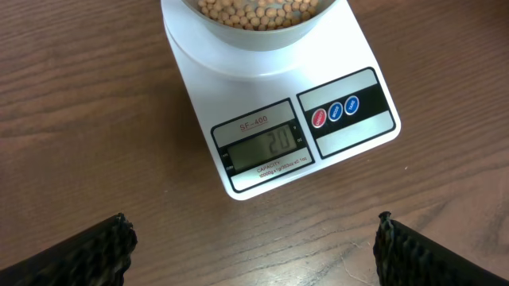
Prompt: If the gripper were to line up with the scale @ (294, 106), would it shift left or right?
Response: I'm going with right.

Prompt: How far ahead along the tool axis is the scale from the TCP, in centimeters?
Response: Looks like 13 cm.

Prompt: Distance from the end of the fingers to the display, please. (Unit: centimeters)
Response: 11 cm, roughly.

